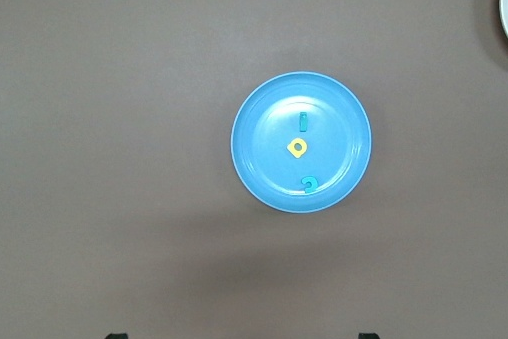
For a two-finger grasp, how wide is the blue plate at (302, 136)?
Close to 20 cm.
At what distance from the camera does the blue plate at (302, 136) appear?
I'd estimate 56 cm.
